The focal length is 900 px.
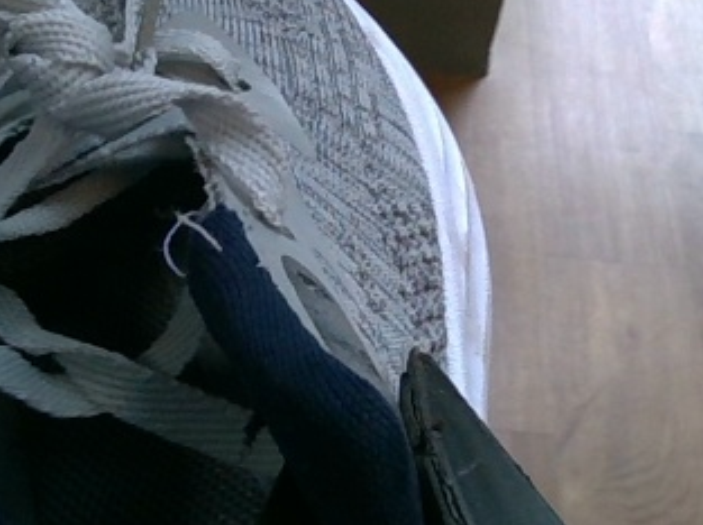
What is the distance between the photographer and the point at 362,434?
0.071 metres

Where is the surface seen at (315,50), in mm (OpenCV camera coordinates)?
(-6, -36, 151)

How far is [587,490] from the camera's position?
1.979 feet

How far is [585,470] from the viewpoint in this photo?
0.610 meters

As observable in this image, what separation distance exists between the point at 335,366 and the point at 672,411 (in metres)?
0.612

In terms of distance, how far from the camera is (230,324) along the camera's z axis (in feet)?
0.242

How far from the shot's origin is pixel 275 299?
0.075 metres

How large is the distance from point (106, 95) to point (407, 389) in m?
0.048

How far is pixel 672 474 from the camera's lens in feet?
2.018

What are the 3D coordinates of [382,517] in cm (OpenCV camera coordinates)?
(0.2, 1.9, 6.9)

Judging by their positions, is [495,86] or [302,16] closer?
[302,16]

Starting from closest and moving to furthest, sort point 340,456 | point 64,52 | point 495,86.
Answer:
point 340,456 < point 64,52 < point 495,86

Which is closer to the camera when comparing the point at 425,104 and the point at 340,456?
the point at 340,456

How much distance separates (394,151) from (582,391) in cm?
52.6

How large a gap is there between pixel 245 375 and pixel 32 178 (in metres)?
0.052

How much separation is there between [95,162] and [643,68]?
770mm

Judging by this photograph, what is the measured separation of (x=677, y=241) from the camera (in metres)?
0.708

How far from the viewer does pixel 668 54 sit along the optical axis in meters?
0.816

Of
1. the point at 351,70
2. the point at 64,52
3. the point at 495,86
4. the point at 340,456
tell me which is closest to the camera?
the point at 340,456

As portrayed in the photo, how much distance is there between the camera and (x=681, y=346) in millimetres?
662

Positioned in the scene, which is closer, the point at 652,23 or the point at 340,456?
the point at 340,456

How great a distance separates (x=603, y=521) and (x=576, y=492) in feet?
0.077

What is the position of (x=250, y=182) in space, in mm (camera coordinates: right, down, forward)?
(-11, -9, 98)
